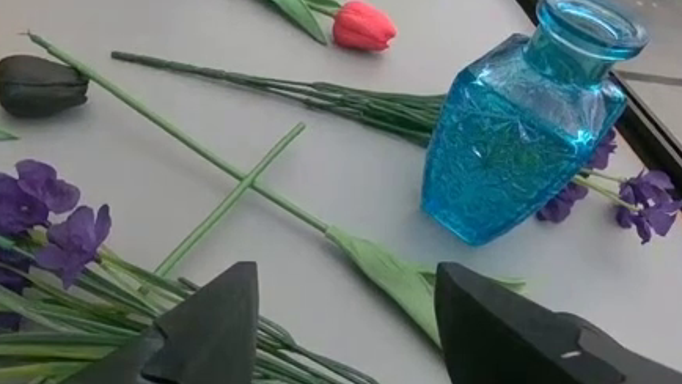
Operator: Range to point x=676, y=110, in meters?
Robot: 2.448m
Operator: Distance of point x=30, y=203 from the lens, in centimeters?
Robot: 17.5cm
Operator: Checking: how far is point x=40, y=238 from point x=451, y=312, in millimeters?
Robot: 152mm
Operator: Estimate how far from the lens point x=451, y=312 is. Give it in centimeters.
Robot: 9.8cm
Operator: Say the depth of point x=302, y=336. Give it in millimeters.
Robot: 219mm
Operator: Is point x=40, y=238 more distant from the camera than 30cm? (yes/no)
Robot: no
